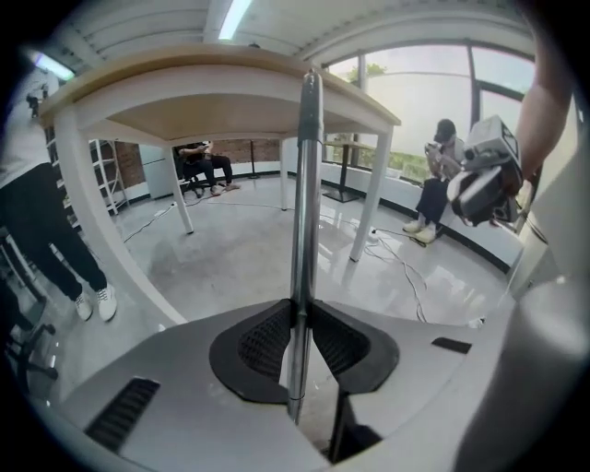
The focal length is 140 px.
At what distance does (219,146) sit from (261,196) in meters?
1.94

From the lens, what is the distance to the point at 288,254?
83.6 centimetres

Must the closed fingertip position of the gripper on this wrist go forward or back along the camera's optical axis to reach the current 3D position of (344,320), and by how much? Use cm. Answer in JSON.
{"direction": "back", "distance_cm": 3.9}

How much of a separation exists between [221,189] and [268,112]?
1.90m

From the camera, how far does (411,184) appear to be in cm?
138.9

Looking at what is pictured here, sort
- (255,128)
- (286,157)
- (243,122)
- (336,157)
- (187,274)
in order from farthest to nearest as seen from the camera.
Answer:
(336,157)
(286,157)
(255,128)
(187,274)
(243,122)

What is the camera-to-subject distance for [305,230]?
0.317ft

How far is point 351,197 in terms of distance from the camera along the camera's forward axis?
1.84 m

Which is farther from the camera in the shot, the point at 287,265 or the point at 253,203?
the point at 253,203

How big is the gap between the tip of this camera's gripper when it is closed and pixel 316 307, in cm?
1.6

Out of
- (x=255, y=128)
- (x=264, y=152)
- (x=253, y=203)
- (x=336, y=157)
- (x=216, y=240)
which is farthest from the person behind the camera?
(x=264, y=152)

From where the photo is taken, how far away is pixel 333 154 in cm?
258.5

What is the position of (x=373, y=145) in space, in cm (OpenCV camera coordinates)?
(117.6, -142.6, 181.2)

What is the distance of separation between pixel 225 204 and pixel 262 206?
470 millimetres

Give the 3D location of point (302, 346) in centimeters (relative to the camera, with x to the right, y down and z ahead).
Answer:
(0.3, 9.1, 9.7)

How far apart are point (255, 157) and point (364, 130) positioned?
10.286ft

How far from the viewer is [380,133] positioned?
44.2cm

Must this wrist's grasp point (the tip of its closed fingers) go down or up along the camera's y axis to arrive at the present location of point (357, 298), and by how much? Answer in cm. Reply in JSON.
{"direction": "down", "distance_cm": 23.9}

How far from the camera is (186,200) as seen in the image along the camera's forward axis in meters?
1.64

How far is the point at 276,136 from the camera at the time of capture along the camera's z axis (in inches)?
40.19

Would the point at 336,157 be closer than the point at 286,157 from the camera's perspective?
No

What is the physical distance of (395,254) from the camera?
863mm

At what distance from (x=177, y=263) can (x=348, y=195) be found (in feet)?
6.61

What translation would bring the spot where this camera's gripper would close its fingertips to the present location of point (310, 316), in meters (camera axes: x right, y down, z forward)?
(0.001, 0.008, -0.013)

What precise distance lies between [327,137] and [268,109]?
273.7cm

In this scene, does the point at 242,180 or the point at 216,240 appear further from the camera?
the point at 242,180

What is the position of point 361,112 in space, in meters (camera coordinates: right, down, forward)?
(0.182, -0.355, 0.305)
